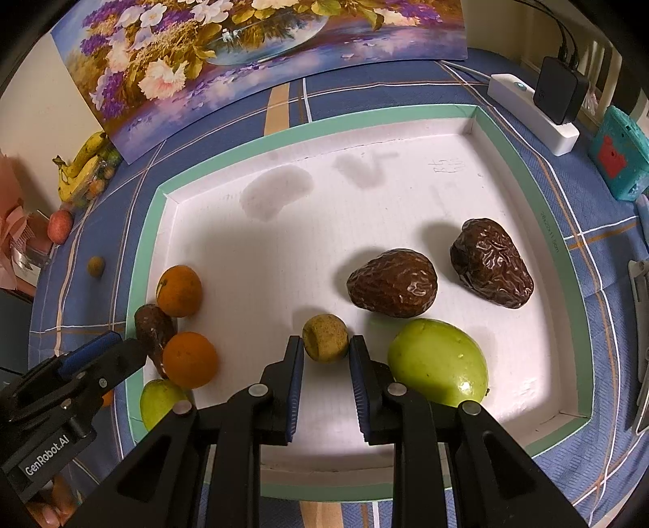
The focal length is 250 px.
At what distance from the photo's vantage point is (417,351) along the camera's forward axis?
92mm

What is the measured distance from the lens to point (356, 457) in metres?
0.110

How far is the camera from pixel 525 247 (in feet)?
0.397

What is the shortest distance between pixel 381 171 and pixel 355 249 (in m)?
0.065

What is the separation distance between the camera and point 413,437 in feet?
0.179

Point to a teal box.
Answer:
[619, 159]

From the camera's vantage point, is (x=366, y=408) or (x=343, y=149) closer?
(x=366, y=408)

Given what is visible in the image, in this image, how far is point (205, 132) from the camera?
10.05 inches

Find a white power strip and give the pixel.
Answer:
(531, 114)

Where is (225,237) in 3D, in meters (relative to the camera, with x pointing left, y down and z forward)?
(0.074, -0.031, 0.177)

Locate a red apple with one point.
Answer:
[60, 226]

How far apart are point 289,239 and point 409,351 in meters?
0.104

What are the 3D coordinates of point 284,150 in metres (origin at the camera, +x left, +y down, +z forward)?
(0.031, -0.102, 0.177)

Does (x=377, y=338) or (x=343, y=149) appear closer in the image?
(x=377, y=338)

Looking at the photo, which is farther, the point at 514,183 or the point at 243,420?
the point at 514,183

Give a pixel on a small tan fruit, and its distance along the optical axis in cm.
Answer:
(325, 338), 11.4 cm

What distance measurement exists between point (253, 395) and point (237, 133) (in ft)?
0.852

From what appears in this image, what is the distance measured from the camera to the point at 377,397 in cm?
7.4

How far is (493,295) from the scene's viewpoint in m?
0.106

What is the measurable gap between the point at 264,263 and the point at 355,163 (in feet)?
0.327

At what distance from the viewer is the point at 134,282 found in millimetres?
156
